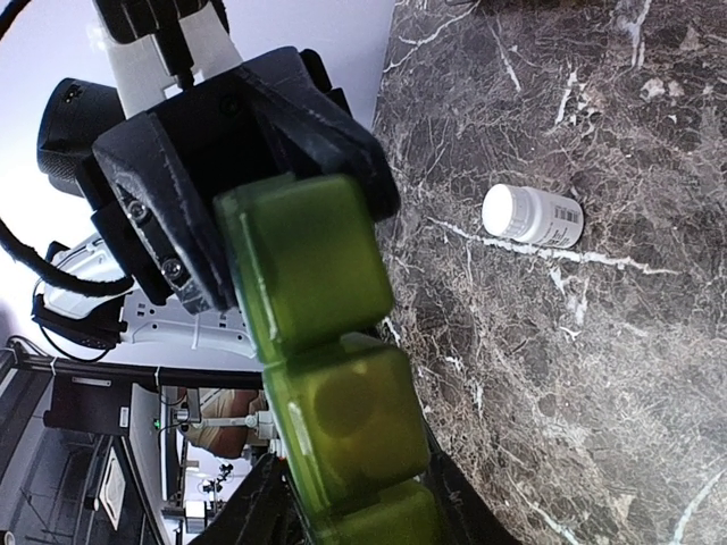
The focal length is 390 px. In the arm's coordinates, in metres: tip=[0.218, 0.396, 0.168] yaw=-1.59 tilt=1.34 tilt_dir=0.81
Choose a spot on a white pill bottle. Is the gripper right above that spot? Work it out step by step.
White pill bottle: at (524, 215)
Where the gripper would land: (665, 405)
Gap right in the picture ≈ -0.041 m
Gap up in the picture ≈ 0.105 m
Picture right, in the arm's axes = (cos(yaw), sin(yaw)) = (cos(-1.59), sin(-1.59)) = (-0.019, -1.000)
Picture up, in the arm's axes = (-sin(yaw), cos(yaw)) = (1.000, -0.019)
Move = gap right × picture right + gap up × picture up = -0.041 × (-0.019, -1.000) + 0.105 × (1.000, -0.019) = (0.106, 0.039) m
Target = tip + move = (0.218, 0.396) + (0.106, 0.039) = (0.324, 0.435) m
Distance to move = √(0.106² + 0.039²) = 0.113 m
Lined up (within 0.02 m)? 0.113 ≥ 0.02, so no
